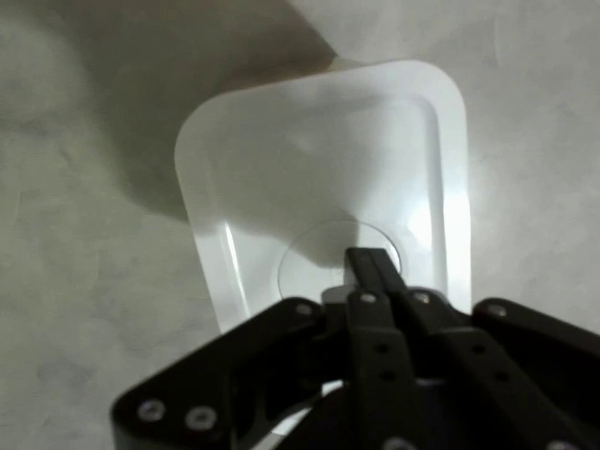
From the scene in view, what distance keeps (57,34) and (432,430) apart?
0.312 m

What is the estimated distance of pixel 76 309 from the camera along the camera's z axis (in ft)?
1.203

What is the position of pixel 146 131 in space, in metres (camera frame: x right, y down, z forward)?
(-0.106, -0.064, 0.314)

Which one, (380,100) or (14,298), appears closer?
(380,100)

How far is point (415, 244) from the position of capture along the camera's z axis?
7.20 inches

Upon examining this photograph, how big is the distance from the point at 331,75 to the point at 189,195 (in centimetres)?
6.7

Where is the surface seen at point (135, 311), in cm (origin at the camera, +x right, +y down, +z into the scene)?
(-13.5, 7.1, 37.3)

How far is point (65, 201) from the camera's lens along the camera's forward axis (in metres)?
0.329

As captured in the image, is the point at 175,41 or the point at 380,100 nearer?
the point at 380,100

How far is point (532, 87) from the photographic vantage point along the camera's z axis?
0.328m

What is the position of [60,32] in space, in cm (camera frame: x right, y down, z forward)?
(-15.0, -12.1, 28.5)

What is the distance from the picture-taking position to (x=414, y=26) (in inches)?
12.01

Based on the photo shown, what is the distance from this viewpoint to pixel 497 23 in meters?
0.309

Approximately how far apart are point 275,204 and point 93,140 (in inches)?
7.86

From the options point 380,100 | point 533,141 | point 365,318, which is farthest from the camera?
point 533,141

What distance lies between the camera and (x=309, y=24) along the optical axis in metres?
0.299

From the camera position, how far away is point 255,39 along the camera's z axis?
0.979 feet

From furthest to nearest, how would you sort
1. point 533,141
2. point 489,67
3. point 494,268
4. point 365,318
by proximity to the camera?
point 494,268 > point 533,141 > point 489,67 > point 365,318

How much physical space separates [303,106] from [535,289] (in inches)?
12.83

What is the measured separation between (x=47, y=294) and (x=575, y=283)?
43.8 cm

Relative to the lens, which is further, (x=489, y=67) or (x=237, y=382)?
(x=489, y=67)

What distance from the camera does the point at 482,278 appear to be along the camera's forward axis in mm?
389

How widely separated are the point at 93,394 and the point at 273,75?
1.039 ft
